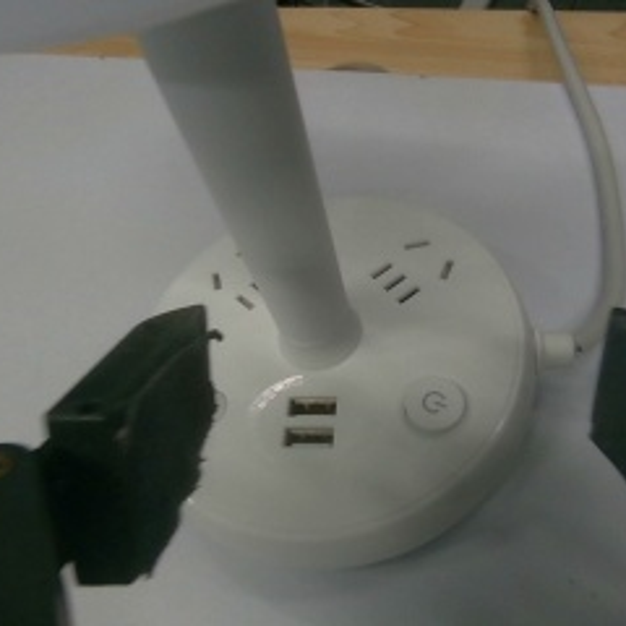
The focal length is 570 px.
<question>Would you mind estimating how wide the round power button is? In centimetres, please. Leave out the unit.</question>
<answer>1.6</answer>
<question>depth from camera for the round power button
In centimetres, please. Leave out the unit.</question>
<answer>14.7</answer>
